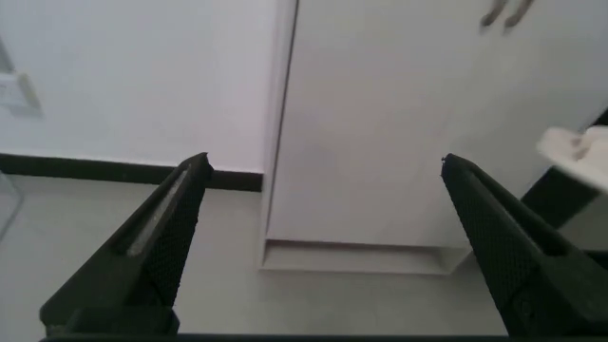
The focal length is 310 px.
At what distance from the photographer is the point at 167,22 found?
552 mm

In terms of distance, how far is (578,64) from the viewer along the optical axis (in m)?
0.387

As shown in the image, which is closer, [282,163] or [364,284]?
[282,163]

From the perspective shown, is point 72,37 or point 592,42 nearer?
point 592,42

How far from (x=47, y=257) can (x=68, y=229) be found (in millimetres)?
70

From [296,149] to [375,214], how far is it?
0.215 m

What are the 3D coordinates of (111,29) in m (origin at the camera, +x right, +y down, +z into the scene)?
(-0.338, -0.264, 0.553)

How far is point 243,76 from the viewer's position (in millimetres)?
628

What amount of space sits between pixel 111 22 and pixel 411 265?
81.0cm

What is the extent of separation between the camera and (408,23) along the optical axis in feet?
1.090

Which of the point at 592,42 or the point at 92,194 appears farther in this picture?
the point at 92,194

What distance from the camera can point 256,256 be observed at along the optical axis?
711 millimetres

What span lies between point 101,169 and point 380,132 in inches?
26.69

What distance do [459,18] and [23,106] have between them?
792 mm

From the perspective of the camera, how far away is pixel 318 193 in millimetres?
514

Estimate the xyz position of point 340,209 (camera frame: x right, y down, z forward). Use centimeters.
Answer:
(7.2, 5.9, 54.9)

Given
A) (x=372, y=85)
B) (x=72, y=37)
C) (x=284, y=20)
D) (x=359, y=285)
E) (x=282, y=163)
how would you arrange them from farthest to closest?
(x=359, y=285) → (x=72, y=37) → (x=282, y=163) → (x=372, y=85) → (x=284, y=20)

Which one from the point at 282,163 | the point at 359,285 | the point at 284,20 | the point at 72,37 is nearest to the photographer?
the point at 284,20

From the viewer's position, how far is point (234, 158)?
0.773 m

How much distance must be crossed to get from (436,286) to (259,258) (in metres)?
0.429

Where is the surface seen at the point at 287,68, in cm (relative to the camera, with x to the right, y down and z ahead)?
(-1.5, -12.4, 35.8)

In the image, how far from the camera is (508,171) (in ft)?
1.663

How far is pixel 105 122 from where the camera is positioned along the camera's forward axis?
2.220 ft
